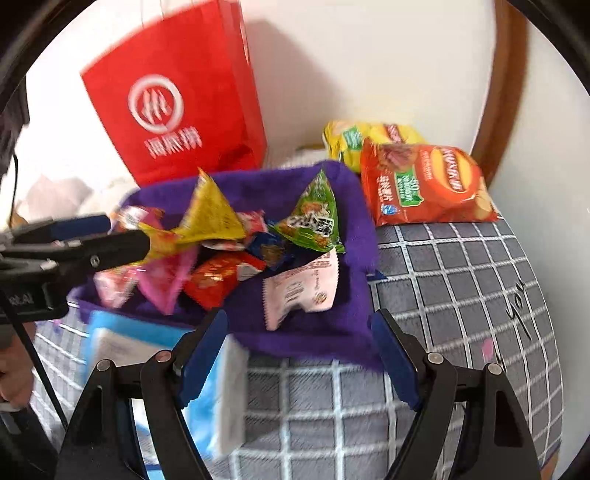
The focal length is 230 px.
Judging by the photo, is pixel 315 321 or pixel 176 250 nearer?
pixel 315 321

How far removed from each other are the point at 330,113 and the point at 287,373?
15.40 inches

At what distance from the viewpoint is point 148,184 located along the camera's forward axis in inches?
12.27

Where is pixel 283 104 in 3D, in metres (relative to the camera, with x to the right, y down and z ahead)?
(-0.027, -0.251, 0.329)

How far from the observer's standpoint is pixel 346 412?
0.14 meters

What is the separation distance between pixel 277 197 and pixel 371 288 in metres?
0.15

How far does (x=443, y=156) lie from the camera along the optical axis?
8.83 inches

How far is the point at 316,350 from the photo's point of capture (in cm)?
15.1

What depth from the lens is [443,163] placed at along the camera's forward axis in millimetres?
224

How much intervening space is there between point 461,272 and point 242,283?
23.6 cm

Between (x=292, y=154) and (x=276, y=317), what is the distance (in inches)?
11.13

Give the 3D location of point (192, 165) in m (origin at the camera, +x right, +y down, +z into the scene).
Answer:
(-0.157, -0.126, 0.290)

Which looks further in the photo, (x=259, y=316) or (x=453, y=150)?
(x=453, y=150)

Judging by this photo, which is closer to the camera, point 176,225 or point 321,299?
point 321,299

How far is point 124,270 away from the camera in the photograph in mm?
182

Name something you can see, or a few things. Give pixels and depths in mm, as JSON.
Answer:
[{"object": "purple fabric bin", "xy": [347, 199], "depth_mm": 230}]

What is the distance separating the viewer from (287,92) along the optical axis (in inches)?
12.27

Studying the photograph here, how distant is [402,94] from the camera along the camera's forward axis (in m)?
0.30
